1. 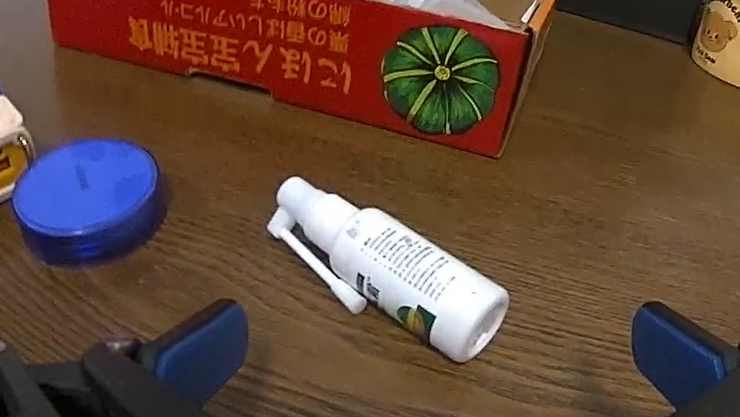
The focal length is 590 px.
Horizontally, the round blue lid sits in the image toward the left.
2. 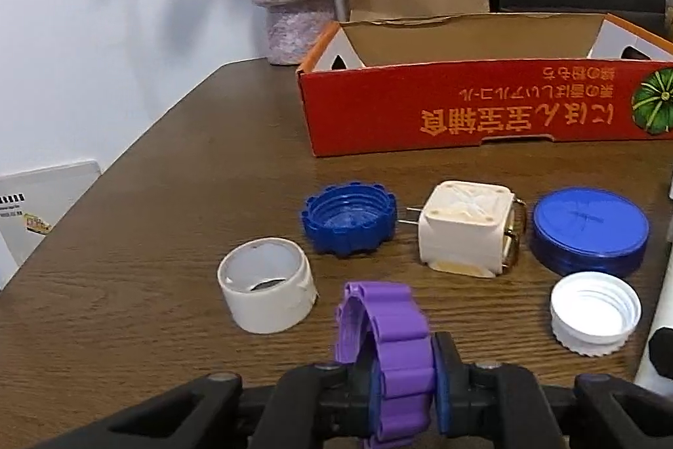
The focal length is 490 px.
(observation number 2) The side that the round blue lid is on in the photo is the right.
